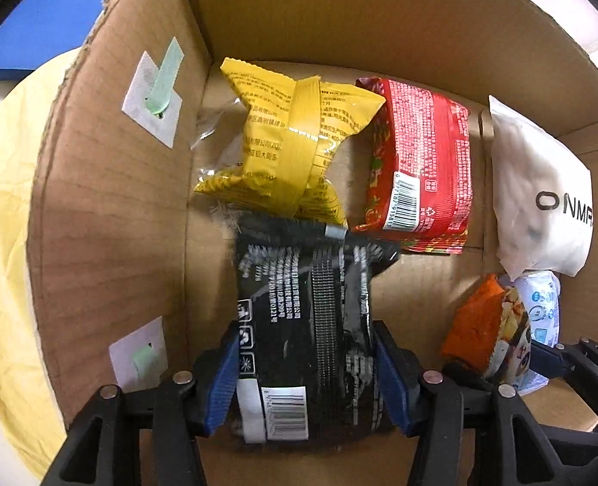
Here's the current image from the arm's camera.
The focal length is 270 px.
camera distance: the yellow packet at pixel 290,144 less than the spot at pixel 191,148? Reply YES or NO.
YES
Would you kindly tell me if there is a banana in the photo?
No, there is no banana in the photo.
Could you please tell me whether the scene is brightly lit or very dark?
Brightly lit
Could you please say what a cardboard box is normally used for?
Storing or shipping items
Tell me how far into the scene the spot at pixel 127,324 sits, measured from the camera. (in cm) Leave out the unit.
8.9
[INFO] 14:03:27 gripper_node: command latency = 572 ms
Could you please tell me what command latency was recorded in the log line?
The recorded command latency was 572 ms.
